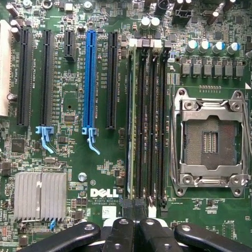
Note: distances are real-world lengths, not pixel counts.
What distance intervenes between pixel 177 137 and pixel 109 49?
0.344 feet

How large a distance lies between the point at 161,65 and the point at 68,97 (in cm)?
9.4

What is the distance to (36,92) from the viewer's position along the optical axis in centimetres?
19.6

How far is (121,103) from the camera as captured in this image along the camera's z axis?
0.199 meters

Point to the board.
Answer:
(76, 173)

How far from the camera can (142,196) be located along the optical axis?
0.627 feet

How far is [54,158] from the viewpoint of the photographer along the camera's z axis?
19.3 cm

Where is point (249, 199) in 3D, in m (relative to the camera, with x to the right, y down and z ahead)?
(0.120, 0.071, 0.201)

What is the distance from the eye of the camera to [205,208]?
19.8 cm

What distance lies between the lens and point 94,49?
7.54 inches

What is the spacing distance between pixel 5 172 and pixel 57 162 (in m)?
0.048

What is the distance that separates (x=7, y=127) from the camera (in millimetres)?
193

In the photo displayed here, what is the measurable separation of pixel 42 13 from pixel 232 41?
18.9cm

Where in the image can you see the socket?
(210,138)

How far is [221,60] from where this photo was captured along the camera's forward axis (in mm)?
205

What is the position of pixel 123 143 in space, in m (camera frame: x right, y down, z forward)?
(-0.003, 0.017, 0.197)
